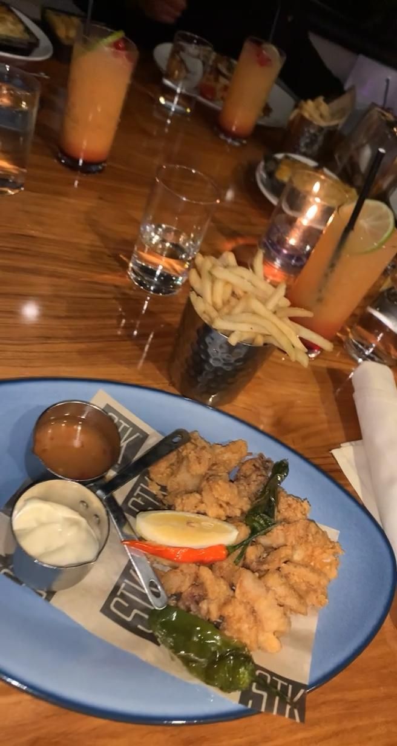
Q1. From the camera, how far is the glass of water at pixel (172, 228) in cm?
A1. 75.4

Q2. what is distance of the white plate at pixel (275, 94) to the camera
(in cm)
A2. 124.2

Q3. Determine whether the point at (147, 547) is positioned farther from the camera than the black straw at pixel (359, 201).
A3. no

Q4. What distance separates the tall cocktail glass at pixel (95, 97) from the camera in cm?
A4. 77.8

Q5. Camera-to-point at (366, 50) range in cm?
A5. 135.6

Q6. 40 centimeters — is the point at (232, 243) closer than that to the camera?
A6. no

